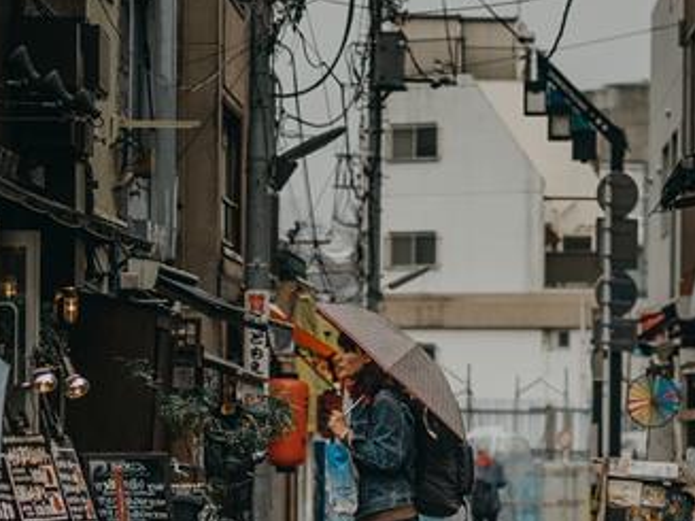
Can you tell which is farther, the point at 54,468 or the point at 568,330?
the point at 568,330

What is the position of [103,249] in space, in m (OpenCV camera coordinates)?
(-2.37, -0.10, 22.07)

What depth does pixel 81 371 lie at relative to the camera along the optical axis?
21.8 m

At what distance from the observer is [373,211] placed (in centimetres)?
3969

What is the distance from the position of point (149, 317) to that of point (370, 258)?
1746 centimetres

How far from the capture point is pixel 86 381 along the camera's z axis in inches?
758

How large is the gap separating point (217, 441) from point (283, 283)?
12805mm

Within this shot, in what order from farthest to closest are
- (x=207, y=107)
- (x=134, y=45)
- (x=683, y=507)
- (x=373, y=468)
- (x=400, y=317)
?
(x=400, y=317) > (x=207, y=107) > (x=134, y=45) > (x=683, y=507) > (x=373, y=468)

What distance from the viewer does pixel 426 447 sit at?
1366 centimetres

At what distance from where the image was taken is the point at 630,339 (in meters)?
32.1

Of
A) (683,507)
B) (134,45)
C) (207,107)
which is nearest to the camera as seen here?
(683,507)

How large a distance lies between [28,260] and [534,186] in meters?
47.2

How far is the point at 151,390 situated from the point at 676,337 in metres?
14.7

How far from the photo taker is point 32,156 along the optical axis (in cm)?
1981

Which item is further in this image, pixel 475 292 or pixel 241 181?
pixel 475 292

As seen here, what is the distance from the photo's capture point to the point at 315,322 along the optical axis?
120ft

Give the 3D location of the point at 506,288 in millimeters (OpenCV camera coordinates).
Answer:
(4626, 802, 65439)

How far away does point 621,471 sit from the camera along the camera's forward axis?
18.9 meters

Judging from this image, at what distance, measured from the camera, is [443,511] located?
44.6 feet

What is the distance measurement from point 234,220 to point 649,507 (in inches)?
652

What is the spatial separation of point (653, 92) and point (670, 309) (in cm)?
1280

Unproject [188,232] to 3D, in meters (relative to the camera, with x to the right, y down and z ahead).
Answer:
(-2.16, -0.37, 30.77)

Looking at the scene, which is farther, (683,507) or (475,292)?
(475,292)
